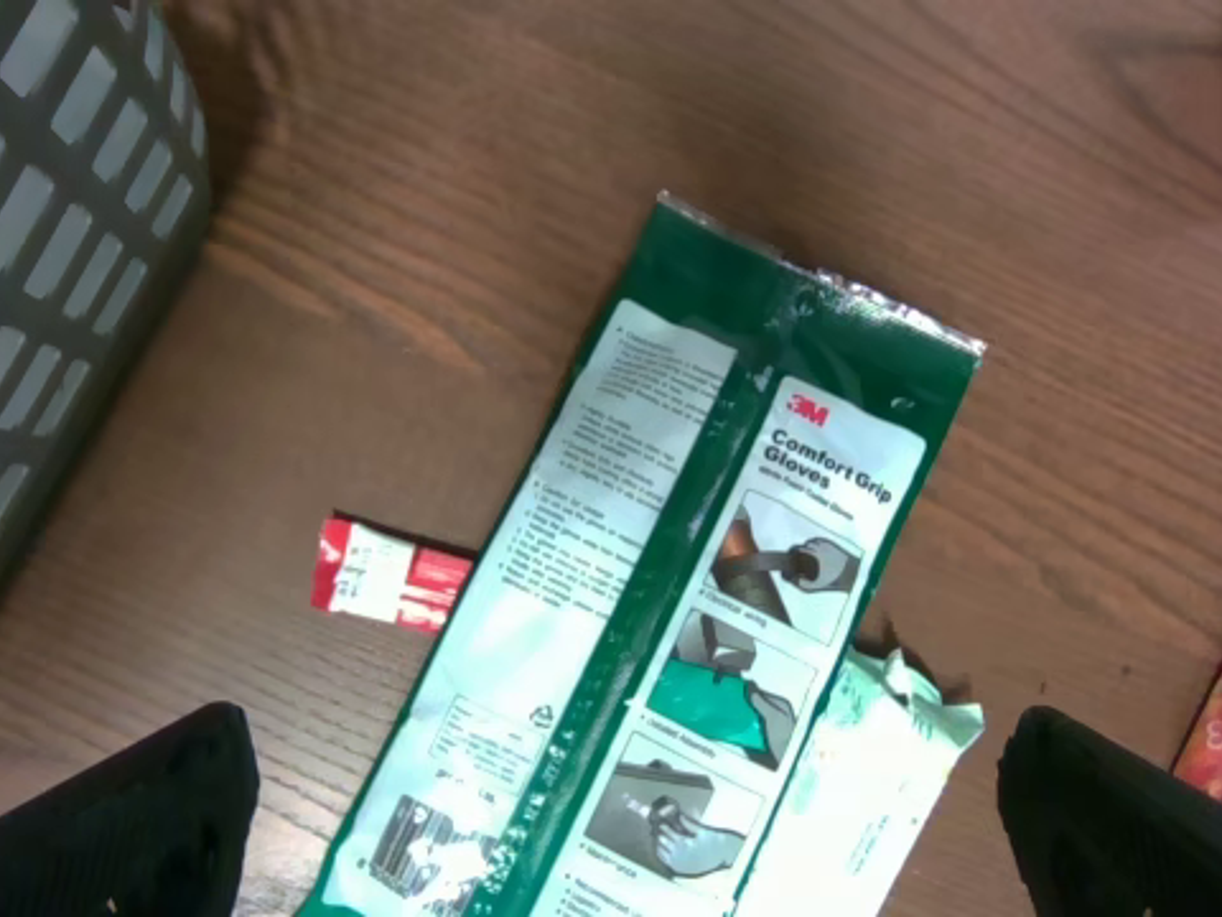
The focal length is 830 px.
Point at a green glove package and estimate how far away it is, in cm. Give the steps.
Pixel: (574, 793)
Endpoints: (485, 551), (820, 719)
Apparent span = √((820 − 485)² + (719 − 551)²) = 375 px
Real span ≈ 13.2 cm
Distance = focal length × real span / apparent span = 830 × 13.2 / 375 = 29.2 cm
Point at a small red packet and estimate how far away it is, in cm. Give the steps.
Pixel: (393, 576)
Endpoints: (318, 558), (453, 601)
Apparent span = √((453 − 318)² + (601 − 558)²) = 142 px
Real span ≈ 5.3 cm
Distance = focal length × real span / apparent span = 830 × 5.3 / 142 = 31.0 cm
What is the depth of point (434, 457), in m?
0.316
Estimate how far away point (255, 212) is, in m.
0.319
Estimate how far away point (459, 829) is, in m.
0.282
